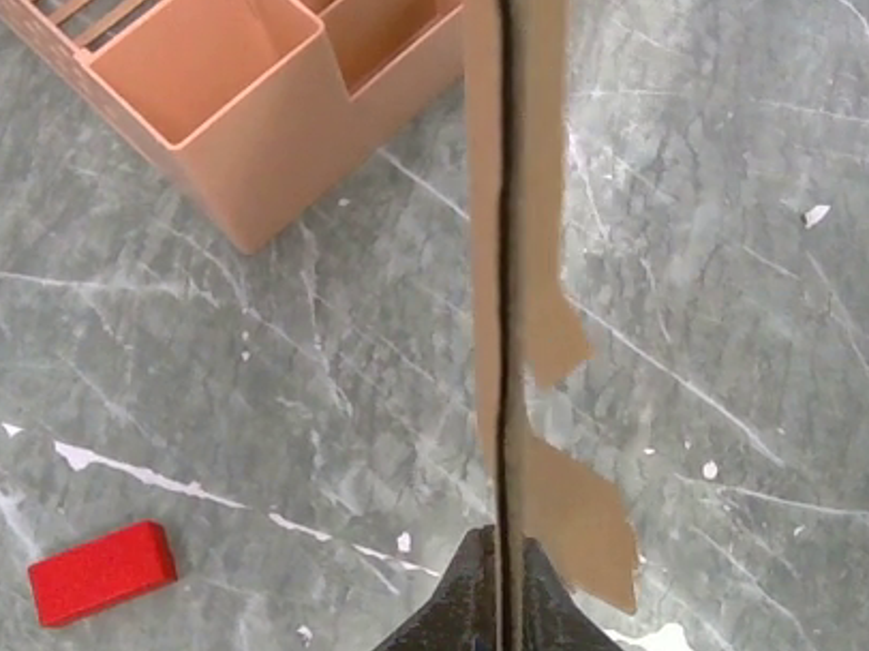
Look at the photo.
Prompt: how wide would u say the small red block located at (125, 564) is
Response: 2.9 cm

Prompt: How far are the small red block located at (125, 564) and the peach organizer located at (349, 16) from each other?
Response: 27.3 cm

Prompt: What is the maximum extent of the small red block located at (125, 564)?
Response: 6.1 cm

